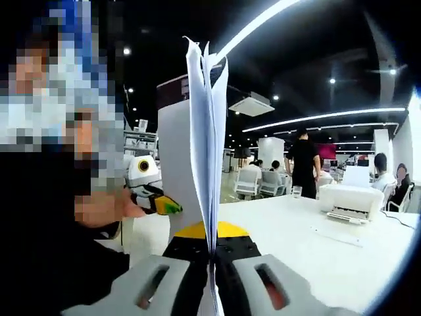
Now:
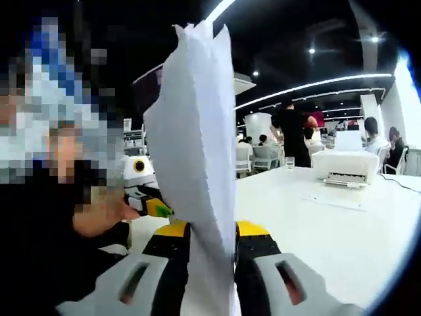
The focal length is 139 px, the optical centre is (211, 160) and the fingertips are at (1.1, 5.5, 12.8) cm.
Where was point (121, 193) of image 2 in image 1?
[130, 193]
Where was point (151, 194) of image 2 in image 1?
[158, 192]
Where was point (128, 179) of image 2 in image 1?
[133, 179]
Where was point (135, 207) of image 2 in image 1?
[143, 205]
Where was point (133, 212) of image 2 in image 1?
[138, 210]
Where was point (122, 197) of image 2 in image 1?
[131, 197]
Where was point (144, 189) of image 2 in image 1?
[150, 188]
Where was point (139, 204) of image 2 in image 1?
[147, 202]
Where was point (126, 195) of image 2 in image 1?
[133, 194]
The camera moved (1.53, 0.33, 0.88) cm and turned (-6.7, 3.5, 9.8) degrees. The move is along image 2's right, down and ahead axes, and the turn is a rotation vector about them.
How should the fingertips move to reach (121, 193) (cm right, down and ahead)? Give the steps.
Same point in image 1: (130, 193)
Lens distortion: too large to triangulate
Estimated depth ≈ 25.0 cm
Right of the camera ≈ -19.5 cm
Down from the camera ≈ 7.3 cm
From the fingertips = (right, down, depth) - fingertips = (-19.5, 7.3, 25.0) - (1.1, 5.5, 12.8) = (-20.6, 1.8, 12.2) cm
Between the fingers? no
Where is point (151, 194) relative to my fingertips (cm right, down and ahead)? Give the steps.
Same point in image 1: (158, 192)
Lens distortion: small
Corrected for the turn = (158, 192) rotated by (6.7, -3.5, -9.8) degrees = (154, 185)
Shift in y = 185 - 194 = -9 px, too small to triangulate
Estimated depth ≈ 24.2 cm
Right of the camera ≈ -11.3 cm
Down from the camera ≈ 6.5 cm
From the fingertips = (right, down, depth) - fingertips = (-11.3, 6.5, 24.2) - (1.1, 5.5, 12.8) = (-12.4, 1.0, 11.4) cm
Between the fingers? no
